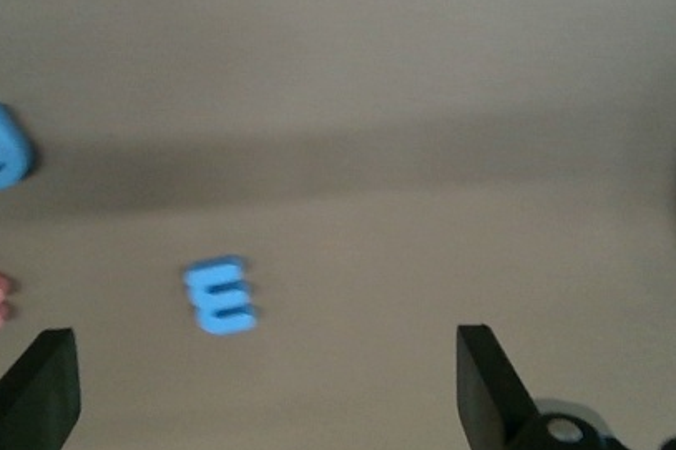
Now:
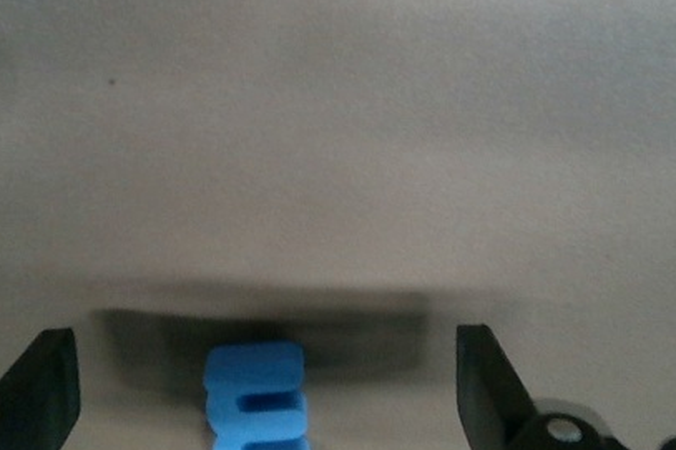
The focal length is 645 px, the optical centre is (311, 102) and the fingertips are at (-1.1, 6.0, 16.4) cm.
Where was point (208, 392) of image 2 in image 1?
[189, 286]
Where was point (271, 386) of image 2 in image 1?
[224, 279]
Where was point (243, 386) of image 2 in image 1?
[207, 281]
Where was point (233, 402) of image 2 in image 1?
[203, 290]
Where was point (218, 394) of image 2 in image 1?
[194, 286]
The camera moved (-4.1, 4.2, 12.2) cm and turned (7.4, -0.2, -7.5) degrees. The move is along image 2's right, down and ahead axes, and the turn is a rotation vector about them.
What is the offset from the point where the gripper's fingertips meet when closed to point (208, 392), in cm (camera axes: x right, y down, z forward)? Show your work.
Match in image 1: (189, 286)
Lens distortion: small
Corrected for the turn = (189, 286) rotated by (-7.4, 0.2, 7.5) degrees = (156, 361)
Shift in x = 156 - 208 = -52 px
Pixels from centre = 156 - 311 = -155 px
Depth = (focal length × move right - pixels from centre × move ahead) / shift = (645 × (-4.1) - (-155) × 12.2) / (-52) = (-2644.5 - (-1891)) / (-52) = -753.5 / (-52) = 14.5 cm
Right of the camera = (x - centre x) × depth / focal length = (208 - 311) × 14.5 / 645 = -2.3 cm
Down from the camera = (y - centre y) × depth / focal length = (392 - 102) × 14.5 / 645 = 6.5 cm
From the fingertips = (right, down, depth) - fingertips = (-2.3, 6.5, 14.5) - (-1.1, 6.0, 16.4) = (-1.2, 0.5, -1.9) cm
Between the fingers? yes
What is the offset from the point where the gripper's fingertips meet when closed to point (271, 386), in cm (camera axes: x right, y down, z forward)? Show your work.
Match in image 1: (224, 279)
Lens distortion: small
Corrected for the turn = (224, 279) rotated by (-7.4, 0.2, 7.5) degrees = (194, 358)
Shift in x = 194 - 271 = -77 px
Pixels from centre = 194 - 311 = -117 px
Depth = (focal length × move right - pixels from centre × move ahead) / shift = (645 × (-4.1) - (-117) × 12.2) / (-77) = (-2644.5 - (-1427.4)) / (-77) = -1217.1 / (-77) = 15.8 cm
Right of the camera = (x - centre x) × depth / focal length = (271 - 311) × 15.8 / 645 = -1.0 cm
Down from the camera = (y - centre y) × depth / focal length = (386 - 102) × 15.8 / 645 = 7.0 cm
From the fingertips = (right, down, depth) - fingertips = (-1.0, 7.0, 15.8) - (-1.1, 6.0, 16.4) = (0.1, 1.0, -0.6) cm
Between the fingers? yes
